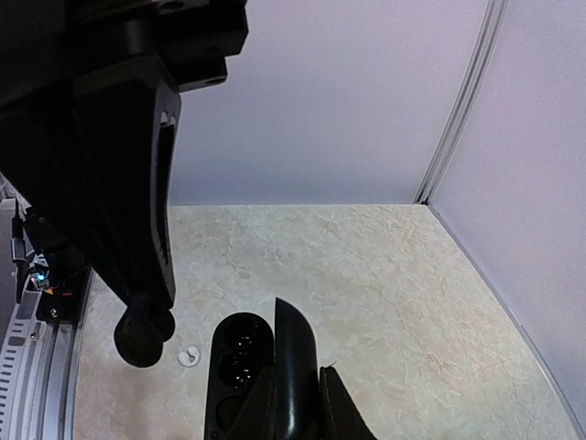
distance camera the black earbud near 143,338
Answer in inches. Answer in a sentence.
The black earbud near 143,338 lies at roughly 3.2 inches from the camera.
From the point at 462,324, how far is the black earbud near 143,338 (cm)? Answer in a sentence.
From the point at 462,324 to the black earbud near 143,338 it is 52.0 centimetres.
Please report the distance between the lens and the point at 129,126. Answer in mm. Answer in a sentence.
The point at 129,126 appears at a camera distance of 62 millimetres.
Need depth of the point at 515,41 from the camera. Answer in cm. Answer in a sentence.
Relative to the camera, the point at 515,41 sits at a depth of 45.3 centimetres.
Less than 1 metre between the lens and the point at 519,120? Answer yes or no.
Yes
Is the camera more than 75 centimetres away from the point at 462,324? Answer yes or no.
No
